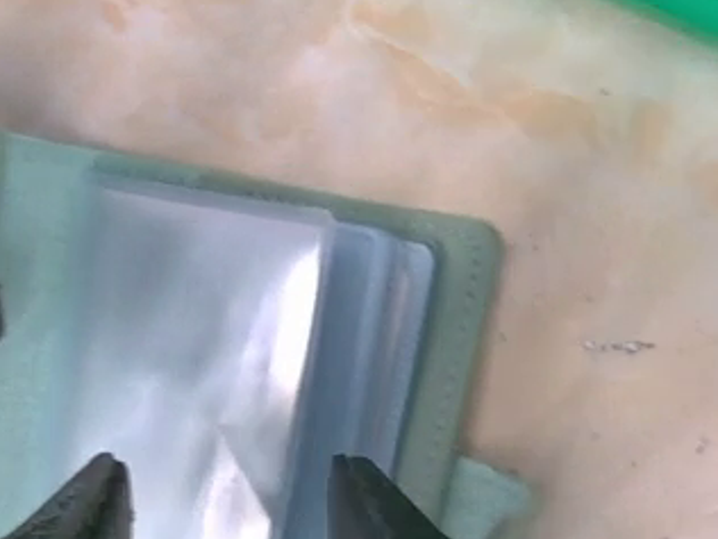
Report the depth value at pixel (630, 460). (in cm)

17.0 centimetres.

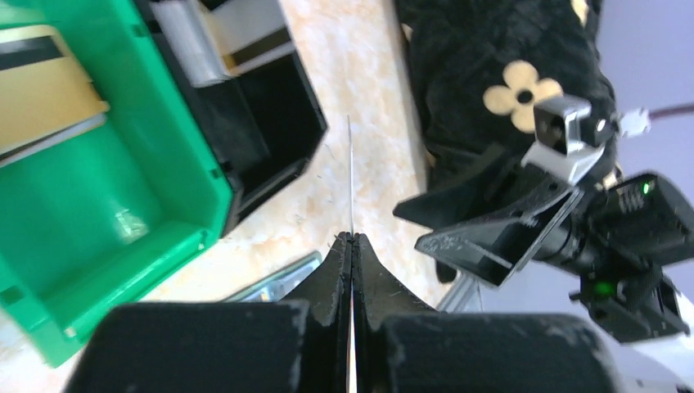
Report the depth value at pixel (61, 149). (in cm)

22.2 centimetres.

